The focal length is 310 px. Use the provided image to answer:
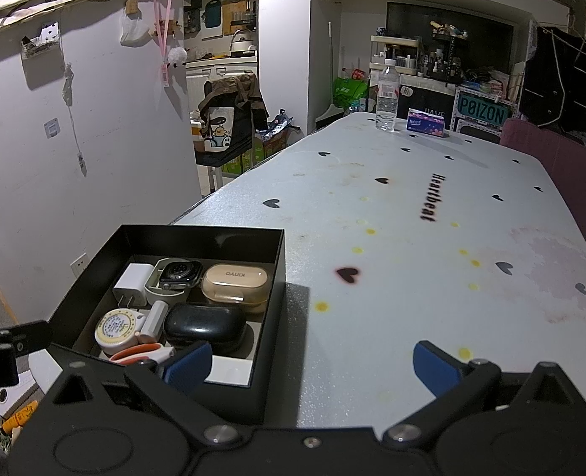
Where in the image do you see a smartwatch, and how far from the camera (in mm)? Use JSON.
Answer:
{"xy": [178, 274], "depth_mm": 307}

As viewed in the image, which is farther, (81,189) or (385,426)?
(81,189)

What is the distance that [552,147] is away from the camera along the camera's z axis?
4.041 feet

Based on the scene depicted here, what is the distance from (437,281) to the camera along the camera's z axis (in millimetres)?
343

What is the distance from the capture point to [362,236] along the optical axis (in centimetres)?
41.9

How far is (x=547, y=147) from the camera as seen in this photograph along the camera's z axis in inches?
49.28

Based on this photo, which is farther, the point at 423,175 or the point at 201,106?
the point at 201,106

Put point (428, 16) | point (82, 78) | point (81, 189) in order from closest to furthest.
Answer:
point (82, 78)
point (81, 189)
point (428, 16)

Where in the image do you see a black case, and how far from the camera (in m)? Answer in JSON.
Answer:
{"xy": [206, 325], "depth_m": 0.255}

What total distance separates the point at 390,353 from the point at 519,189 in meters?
0.59

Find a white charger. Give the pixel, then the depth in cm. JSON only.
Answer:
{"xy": [131, 288], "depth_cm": 29.7}

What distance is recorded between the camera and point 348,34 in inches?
82.08

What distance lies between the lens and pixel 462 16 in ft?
5.05

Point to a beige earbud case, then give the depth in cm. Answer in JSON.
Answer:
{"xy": [235, 283], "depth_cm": 28.7}

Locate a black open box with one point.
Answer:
(273,264)

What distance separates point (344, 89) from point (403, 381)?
2.35 meters

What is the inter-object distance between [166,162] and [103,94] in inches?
17.66

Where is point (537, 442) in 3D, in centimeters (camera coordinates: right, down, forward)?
(4.7, 3.9, 3.7)

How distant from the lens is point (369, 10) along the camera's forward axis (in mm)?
1884

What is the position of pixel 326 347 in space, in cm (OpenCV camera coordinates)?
(3.0, 9.9, 27.2)

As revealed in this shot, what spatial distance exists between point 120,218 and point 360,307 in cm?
112.9

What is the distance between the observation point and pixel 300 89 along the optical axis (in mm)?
2060

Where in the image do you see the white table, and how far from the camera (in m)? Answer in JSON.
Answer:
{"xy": [435, 235], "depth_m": 0.423}
